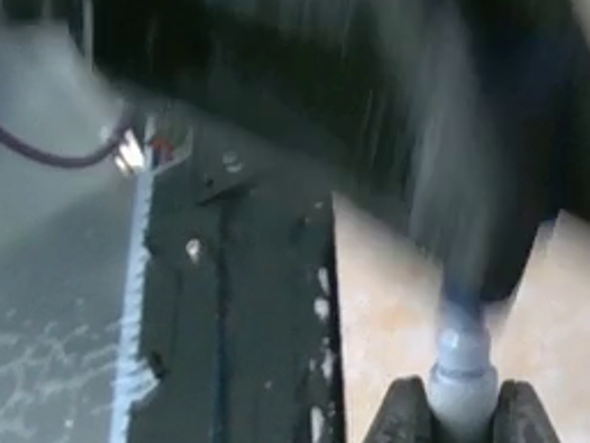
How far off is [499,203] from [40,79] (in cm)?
72.6

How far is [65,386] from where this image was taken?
547 mm

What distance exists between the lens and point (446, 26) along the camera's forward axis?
98mm

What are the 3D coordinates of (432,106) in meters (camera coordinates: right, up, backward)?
(0.014, 0.011, -0.099)

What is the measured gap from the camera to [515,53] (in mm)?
107

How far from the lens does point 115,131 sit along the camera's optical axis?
2.172ft

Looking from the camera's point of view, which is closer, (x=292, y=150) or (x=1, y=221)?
(x=292, y=150)

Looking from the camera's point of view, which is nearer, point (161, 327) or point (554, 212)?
point (554, 212)

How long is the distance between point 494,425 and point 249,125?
0.160 ft

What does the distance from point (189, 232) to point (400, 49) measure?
46.0cm

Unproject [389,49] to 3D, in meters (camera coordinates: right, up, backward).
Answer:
(0.010, 0.018, -0.103)

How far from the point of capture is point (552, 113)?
0.345 ft

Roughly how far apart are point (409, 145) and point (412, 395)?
4.2 cm

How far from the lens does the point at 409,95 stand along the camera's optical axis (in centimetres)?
10.3

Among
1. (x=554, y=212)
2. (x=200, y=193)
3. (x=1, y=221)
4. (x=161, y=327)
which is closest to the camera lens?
(x=554, y=212)

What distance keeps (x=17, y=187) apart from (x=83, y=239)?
110 millimetres

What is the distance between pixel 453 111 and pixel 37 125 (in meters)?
0.68

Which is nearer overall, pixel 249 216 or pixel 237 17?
pixel 237 17

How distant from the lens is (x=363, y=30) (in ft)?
0.35

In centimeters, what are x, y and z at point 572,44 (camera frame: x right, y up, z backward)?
(3.0, 1.9, -10.6)

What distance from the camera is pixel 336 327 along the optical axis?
46.1 cm

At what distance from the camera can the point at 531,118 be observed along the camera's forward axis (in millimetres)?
102

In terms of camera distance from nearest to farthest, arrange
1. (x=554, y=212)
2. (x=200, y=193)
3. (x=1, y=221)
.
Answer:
(x=554, y=212), (x=200, y=193), (x=1, y=221)
